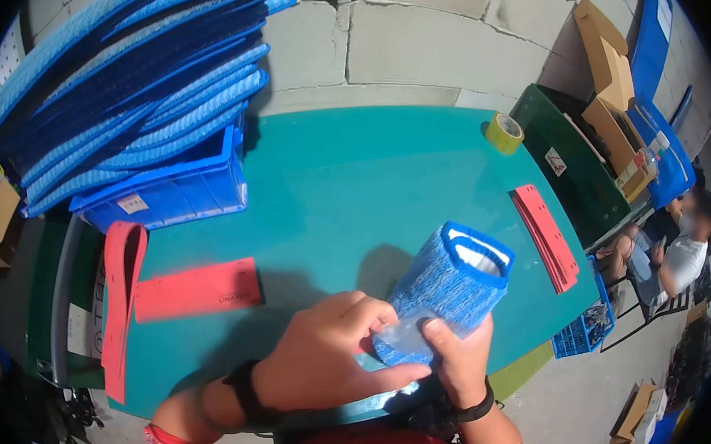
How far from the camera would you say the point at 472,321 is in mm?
194

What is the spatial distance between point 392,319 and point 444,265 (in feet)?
0.21

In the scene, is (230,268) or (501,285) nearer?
(501,285)

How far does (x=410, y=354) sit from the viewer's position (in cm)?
23.0

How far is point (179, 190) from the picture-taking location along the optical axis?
1.026 ft

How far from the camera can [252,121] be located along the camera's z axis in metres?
0.49

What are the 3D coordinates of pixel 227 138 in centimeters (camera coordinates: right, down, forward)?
(-17.4, -11.4, 30.5)

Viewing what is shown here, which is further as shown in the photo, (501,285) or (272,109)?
(272,109)

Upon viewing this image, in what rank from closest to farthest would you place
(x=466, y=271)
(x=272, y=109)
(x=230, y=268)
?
(x=466, y=271) < (x=230, y=268) < (x=272, y=109)

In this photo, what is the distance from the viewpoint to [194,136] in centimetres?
31.6

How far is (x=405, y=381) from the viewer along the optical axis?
0.15 metres

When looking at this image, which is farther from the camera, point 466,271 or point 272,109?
point 272,109

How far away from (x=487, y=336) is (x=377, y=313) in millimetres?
129

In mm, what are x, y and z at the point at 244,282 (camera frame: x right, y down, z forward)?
(-152, 83, 321)

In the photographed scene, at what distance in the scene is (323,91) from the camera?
0.51 m

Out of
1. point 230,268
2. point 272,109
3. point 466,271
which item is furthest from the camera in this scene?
point 272,109

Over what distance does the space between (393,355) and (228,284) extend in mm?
234

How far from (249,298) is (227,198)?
162 mm

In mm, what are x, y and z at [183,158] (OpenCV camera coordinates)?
(-302, -112, 367)

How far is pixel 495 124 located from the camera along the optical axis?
0.52 meters

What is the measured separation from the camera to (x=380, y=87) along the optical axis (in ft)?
1.74

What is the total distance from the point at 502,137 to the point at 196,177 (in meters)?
0.62

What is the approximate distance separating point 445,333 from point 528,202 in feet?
1.28
